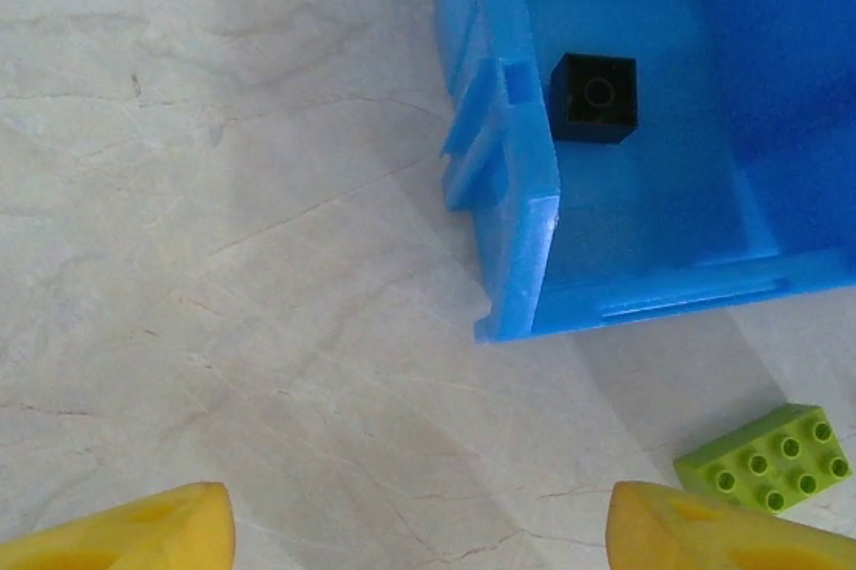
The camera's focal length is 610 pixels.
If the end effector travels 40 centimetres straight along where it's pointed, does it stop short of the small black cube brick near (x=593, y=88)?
No
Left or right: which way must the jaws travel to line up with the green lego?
Right
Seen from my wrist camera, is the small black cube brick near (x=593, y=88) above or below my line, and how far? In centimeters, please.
Up by 3.6 centimetres
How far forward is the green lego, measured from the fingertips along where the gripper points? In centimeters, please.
Approx. 12.3 centimetres
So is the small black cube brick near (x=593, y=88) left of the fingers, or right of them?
Right
